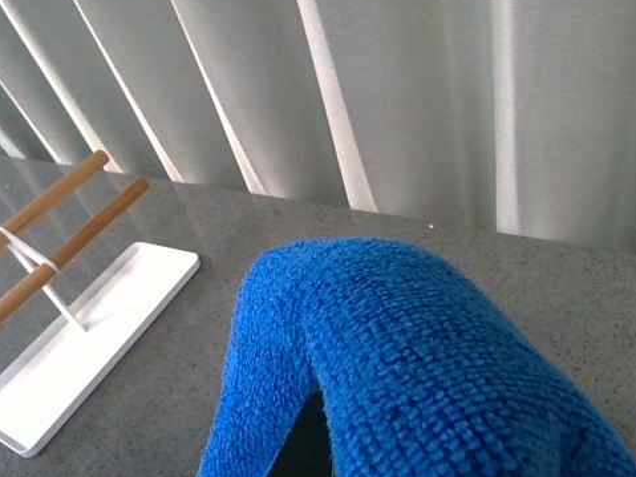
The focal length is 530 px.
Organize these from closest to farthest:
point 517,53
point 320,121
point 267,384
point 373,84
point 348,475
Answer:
point 348,475 → point 267,384 → point 517,53 → point 373,84 → point 320,121

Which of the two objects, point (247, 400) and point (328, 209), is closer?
point (247, 400)

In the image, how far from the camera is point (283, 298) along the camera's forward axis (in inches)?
4.24

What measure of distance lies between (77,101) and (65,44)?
9.0cm

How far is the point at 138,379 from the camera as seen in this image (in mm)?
459

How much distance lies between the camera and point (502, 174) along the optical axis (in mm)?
459

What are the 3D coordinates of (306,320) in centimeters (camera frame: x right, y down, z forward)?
(-0.2, 1.5, 9.5)

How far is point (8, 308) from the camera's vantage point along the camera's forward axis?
401mm

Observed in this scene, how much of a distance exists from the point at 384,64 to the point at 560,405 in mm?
418

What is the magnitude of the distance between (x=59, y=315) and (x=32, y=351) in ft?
0.168

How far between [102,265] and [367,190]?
32.3 centimetres

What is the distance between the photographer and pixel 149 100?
0.637 metres

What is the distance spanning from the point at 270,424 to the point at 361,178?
1.466 feet

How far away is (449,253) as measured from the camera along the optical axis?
19.05 inches

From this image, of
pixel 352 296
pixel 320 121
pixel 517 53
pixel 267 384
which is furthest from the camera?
pixel 320 121

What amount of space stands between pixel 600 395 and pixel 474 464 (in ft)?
1.098

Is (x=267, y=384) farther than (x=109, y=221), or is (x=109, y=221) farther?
(x=109, y=221)

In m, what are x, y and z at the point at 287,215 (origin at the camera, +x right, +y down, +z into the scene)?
(-0.035, -0.025, 0.594)

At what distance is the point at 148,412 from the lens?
42.7 centimetres

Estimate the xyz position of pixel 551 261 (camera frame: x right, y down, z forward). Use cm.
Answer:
(19.3, 1.9, 44.4)

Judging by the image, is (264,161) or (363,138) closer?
(363,138)

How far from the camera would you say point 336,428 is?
0.231ft

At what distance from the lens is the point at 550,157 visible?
1.397 ft
